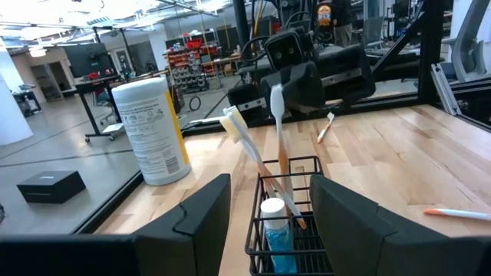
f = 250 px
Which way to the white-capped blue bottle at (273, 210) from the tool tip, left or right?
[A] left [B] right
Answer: B
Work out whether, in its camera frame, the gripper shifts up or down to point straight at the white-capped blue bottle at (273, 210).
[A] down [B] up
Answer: A
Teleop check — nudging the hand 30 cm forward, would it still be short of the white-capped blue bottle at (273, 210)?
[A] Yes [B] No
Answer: B
